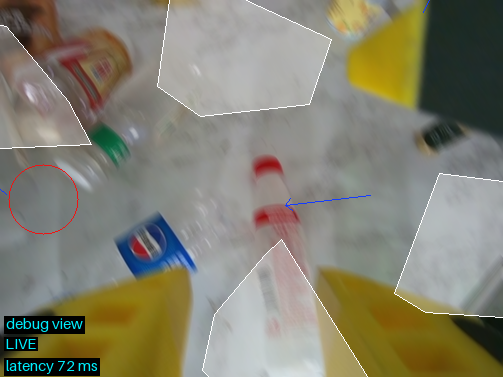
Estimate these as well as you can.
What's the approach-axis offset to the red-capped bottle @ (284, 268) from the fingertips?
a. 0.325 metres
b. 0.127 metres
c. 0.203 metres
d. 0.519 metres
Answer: b
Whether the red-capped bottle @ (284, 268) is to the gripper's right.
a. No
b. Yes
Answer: b
